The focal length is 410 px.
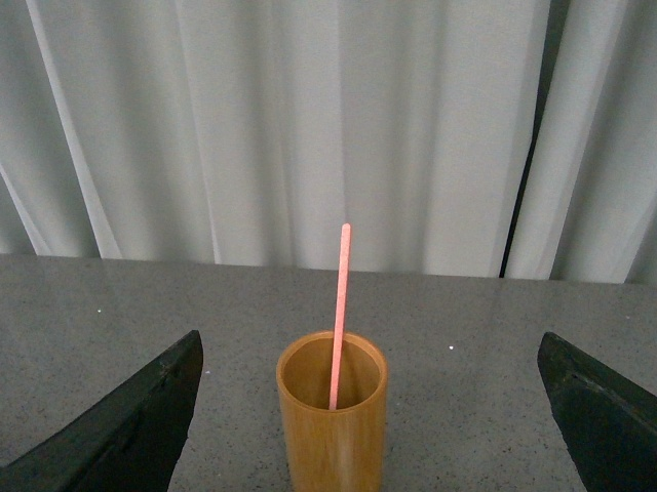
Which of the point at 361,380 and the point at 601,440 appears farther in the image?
the point at 361,380

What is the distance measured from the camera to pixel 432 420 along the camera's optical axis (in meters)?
0.405

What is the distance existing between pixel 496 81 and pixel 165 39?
1.384ft

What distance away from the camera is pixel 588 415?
0.082 metres

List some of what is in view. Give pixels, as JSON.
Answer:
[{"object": "chopstick", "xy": [339, 309]}]

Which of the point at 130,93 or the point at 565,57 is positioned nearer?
the point at 565,57

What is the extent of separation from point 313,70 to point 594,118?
0.363 metres

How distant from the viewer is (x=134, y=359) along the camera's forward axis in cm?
48.7

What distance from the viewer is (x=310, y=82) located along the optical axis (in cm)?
50.8

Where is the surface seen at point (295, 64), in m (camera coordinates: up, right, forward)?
(0.233, -0.042, 0.506)

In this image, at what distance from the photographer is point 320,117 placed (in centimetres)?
52.7

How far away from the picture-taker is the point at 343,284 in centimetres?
31.1

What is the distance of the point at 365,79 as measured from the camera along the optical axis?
502mm

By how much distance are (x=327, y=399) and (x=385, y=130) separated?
360 millimetres

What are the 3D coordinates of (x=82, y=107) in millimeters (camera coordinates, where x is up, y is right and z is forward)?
(198, -338, 556)

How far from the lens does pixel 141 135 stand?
59.7 centimetres

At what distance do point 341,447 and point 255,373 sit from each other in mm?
211

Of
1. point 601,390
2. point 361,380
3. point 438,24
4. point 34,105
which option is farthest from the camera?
point 34,105
